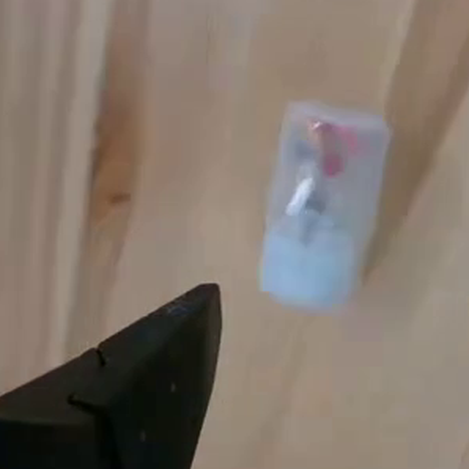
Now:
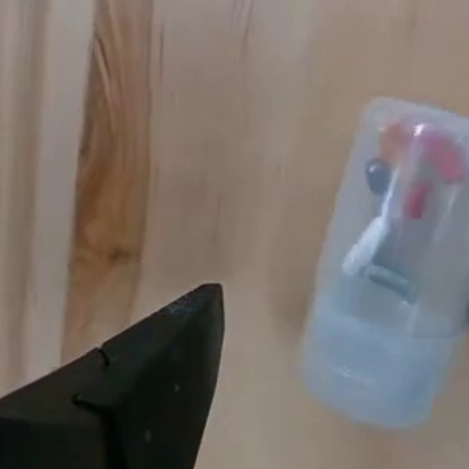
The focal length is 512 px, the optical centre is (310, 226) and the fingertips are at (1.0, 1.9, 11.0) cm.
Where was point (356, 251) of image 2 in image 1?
[294, 199]
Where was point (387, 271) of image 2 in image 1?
[315, 211]
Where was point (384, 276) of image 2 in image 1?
[314, 215]
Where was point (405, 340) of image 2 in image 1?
[329, 254]
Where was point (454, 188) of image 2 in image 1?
[352, 157]
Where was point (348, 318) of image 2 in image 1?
[291, 242]
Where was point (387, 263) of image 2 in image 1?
[315, 206]
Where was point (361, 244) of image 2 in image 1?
[297, 195]
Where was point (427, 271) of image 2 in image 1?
[340, 208]
